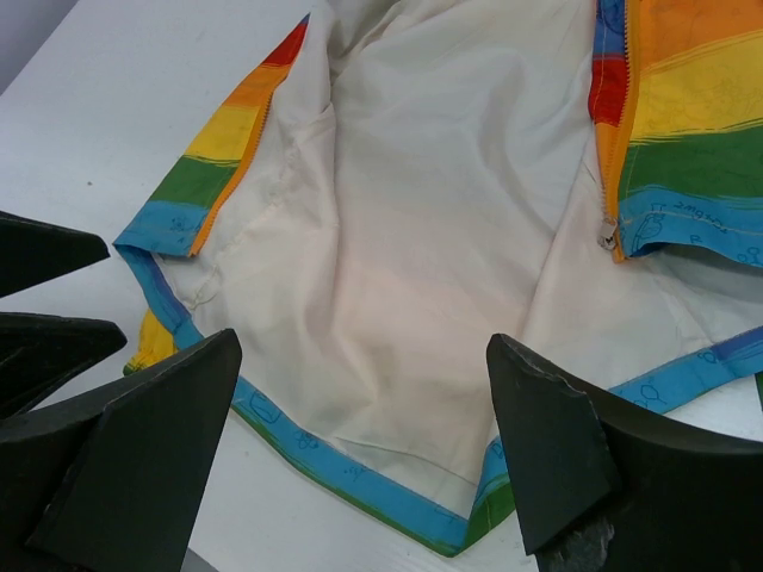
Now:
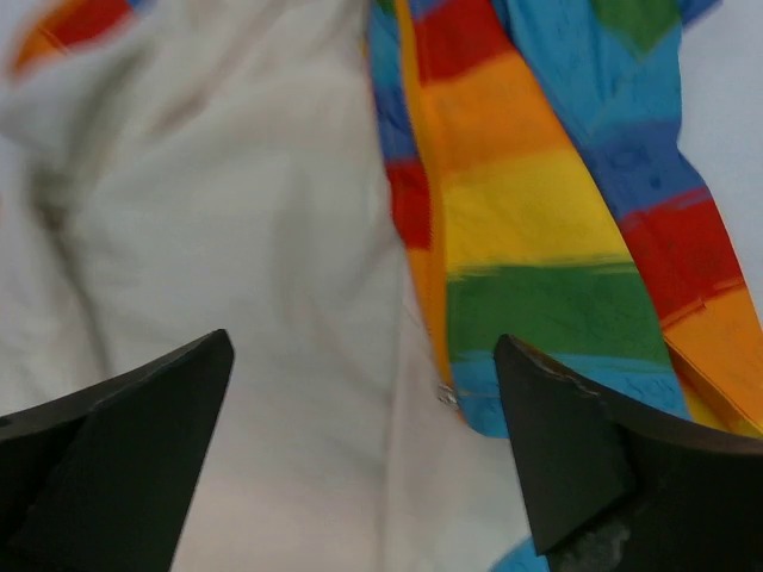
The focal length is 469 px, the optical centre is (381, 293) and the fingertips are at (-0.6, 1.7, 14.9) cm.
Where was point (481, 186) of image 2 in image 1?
[679, 69]
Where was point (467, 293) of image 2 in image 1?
[647, 153]
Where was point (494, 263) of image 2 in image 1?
[678, 131]
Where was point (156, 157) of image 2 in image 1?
[413, 37]
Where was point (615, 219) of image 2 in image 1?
out of view
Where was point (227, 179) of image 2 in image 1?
[463, 55]
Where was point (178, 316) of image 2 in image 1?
[400, 142]
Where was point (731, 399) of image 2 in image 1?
out of view
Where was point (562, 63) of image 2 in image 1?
out of view
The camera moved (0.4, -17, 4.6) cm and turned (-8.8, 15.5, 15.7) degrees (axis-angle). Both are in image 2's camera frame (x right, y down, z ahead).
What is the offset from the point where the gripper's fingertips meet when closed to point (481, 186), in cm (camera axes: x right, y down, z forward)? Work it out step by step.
Match in image 1: (679, 69)
Lens distortion: small
Without the rotation = (679, 69) rotated by (8.8, -15.5, -15.7) degrees = (468, -52)
Shift in y = -52 − 186 = -238 px
Pixels from centre = -52 − 293 = -345 px
Depth = (focal length × move down − pixels from centre × move ahead) / shift = (469 × (-17) − (-345) × 4.6) / (-238) = (-7973 − (-1587)) / (-238) = -6386 / (-238) = 26.8 cm
Right of the camera = (x − centre x) × depth / focal length = (481 − 381) × 26.8 / 469 = 5.7 cm
Down from the camera = (y − centre y) × depth / focal length = (186 − 293) × 26.8 / 469 = -6.1 cm
From the fingertips = (right, down, depth) − fingertips = (5.7, -6.1, 26.8) − (-0.6, 1.7, 14.9) = (6.3, -7.8, 11.9) cm
Between the fingers? no
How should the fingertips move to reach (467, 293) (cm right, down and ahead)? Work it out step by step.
Match in image 1: (647, 153)
Lens distortion: small
Without the rotation = (647, 153) rotated by (8.8, -15.5, -15.7) degrees = (458, 39)
Shift in y = 39 − 293 = -254 px
Pixels from centre = 39 − 293 = -254 px
Depth = (focal length × move down − pixels from centre × move ahead) / shift = (469 × (-17) − (-254) × 4.6) / (-254) = (-7973 − (-1168.4)) / (-254) = -6804.6 / (-254) = 26.8 cm
Right of the camera = (x − centre x) × depth / focal length = (467 − 381) × 26.8 / 469 = 4.9 cm
Down from the camera = (y − centre y) × depth / focal length = (293 − 293) × 26.8 / 469 = 0.0 cm
From the fingertips = (right, down, depth) − fingertips = (4.9, 0.0, 26.8) − (-0.6, 1.7, 14.9) = (5.5, -1.7, 11.9) cm
Between the fingers? no
